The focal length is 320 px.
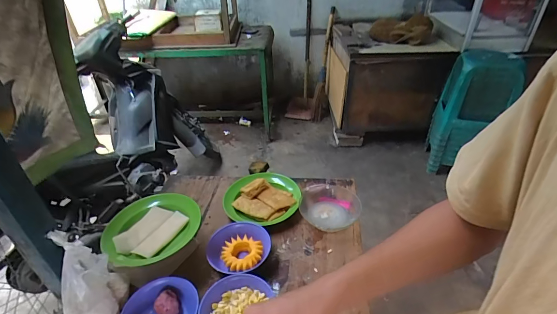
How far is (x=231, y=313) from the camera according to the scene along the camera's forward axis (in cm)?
66.6

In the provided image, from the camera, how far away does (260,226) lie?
0.85 m

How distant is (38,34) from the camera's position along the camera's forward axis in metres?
1.36

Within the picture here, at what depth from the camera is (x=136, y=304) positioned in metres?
0.69

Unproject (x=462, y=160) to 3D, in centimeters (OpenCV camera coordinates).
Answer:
(22.5, 0.4, 39.3)

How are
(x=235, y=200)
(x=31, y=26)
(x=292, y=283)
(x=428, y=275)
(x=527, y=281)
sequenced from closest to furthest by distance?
(x=527, y=281) → (x=428, y=275) → (x=292, y=283) → (x=235, y=200) → (x=31, y=26)

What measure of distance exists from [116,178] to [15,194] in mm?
1707

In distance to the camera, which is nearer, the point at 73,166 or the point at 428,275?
the point at 428,275

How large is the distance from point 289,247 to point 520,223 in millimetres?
599

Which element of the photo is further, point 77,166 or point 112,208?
point 112,208

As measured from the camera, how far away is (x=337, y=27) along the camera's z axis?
2614 mm

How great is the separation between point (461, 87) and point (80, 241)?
2.49 meters

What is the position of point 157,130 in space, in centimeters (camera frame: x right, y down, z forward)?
(-98.2, -21.4, 261.1)

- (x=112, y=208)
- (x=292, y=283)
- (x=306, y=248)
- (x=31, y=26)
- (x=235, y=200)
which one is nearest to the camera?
(x=292, y=283)

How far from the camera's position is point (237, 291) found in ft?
2.30

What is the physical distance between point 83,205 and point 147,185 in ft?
1.62

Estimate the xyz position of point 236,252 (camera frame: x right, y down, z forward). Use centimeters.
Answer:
(-10.4, 23.7, 79.9)

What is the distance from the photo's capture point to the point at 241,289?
27.67 inches

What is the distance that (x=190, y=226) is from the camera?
0.79 metres

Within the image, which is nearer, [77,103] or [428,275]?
[428,275]

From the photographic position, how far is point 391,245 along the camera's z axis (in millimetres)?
383

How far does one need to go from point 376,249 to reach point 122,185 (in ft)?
6.95

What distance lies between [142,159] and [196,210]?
5.958 ft
